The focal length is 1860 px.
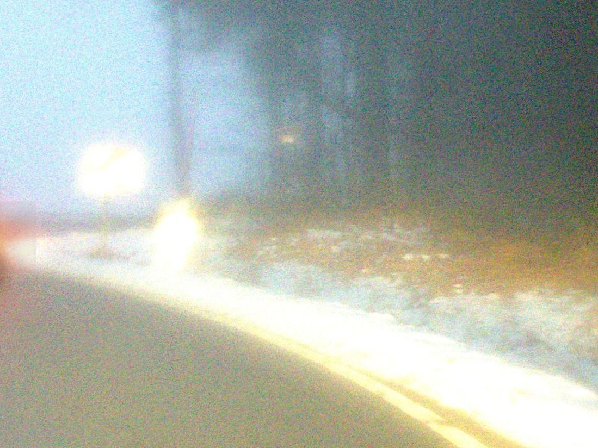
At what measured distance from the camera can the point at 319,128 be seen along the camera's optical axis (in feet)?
168

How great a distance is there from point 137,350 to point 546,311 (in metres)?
6.11

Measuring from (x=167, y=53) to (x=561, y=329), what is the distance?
9.31 meters

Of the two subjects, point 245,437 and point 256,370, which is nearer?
point 245,437

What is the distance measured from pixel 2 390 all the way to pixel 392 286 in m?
10.6

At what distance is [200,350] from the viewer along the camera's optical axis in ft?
47.1

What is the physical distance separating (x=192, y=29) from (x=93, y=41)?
1338 mm

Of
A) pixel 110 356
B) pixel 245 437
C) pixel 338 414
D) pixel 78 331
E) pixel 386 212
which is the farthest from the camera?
pixel 386 212

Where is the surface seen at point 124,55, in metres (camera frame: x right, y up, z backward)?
(-2.35, 2.25, -25.18)

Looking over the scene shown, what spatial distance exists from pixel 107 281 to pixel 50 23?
482cm

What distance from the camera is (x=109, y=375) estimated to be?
1302 centimetres

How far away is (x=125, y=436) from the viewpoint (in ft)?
33.7

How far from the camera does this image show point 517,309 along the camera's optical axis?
19625 mm

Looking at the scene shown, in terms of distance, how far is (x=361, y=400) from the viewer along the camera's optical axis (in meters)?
11.5

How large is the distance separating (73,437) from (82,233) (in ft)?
49.0

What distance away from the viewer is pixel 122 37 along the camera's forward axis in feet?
82.2

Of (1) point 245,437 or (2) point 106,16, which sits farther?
(2) point 106,16

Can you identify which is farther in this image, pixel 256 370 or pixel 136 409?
pixel 256 370

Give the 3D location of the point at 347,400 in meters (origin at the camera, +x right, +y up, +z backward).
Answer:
(0.30, -1.08, -11.49)

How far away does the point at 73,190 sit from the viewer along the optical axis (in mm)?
25160

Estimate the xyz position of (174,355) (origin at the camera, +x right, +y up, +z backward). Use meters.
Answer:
(-0.94, -1.00, -14.25)

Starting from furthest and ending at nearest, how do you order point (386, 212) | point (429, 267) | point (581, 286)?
point (386, 212), point (429, 267), point (581, 286)

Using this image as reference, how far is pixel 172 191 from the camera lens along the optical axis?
82.9 ft
